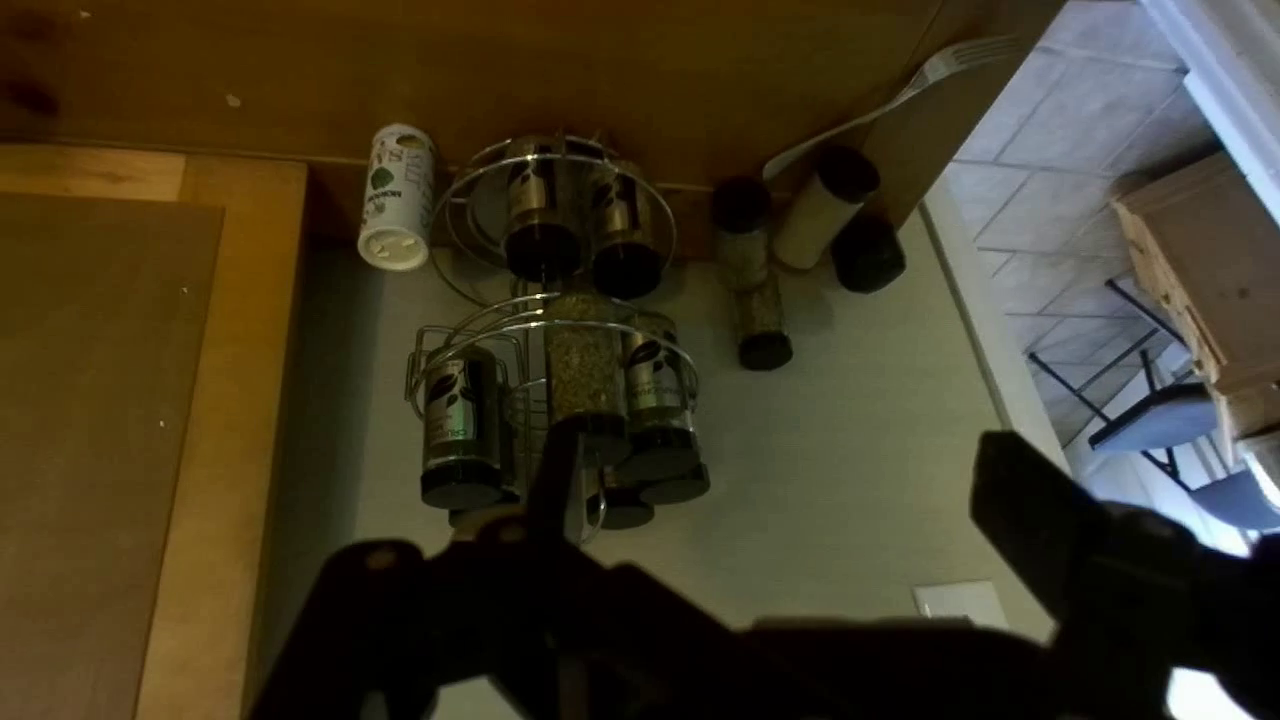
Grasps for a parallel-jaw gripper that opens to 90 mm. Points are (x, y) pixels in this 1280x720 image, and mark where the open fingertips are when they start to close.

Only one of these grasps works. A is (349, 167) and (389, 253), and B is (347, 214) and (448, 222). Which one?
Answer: B

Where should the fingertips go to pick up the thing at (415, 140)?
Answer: [[345, 213], [449, 204]]

